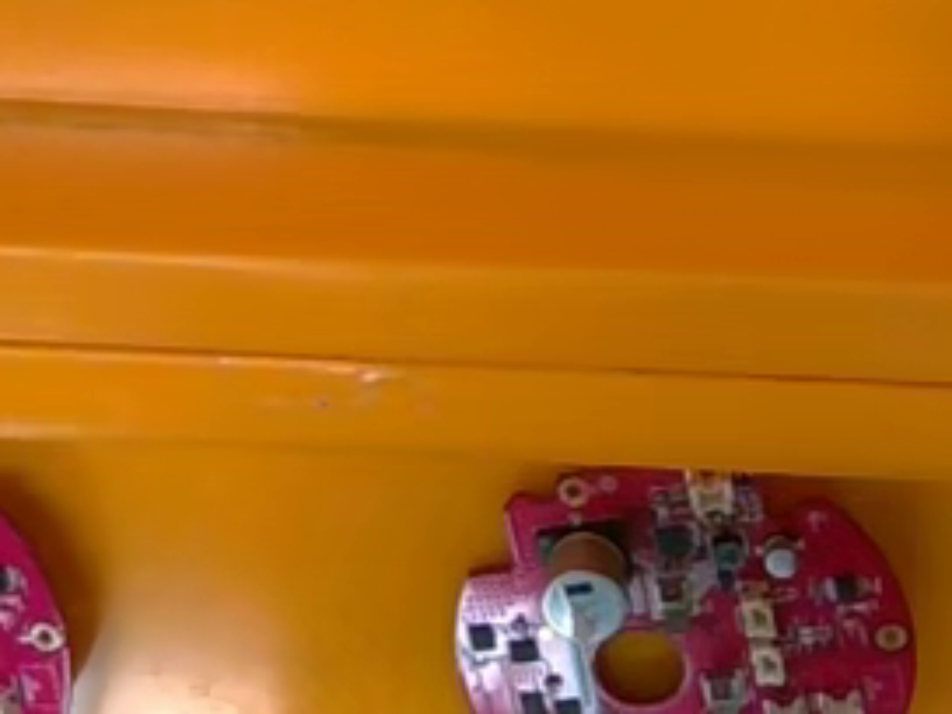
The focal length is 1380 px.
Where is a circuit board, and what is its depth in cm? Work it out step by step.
Position in the image: (610, 645)
Edge pixels: (460, 656), (915, 656)
Size in pixels = 915 - 460 = 455 px
True size ≈ 9.1 cm
Distance = focal length · true size / size in pixels = 1380 · 9.1 / 455 = 27.6 cm
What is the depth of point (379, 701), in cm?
29.0
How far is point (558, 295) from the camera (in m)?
0.20
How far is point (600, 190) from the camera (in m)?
0.23
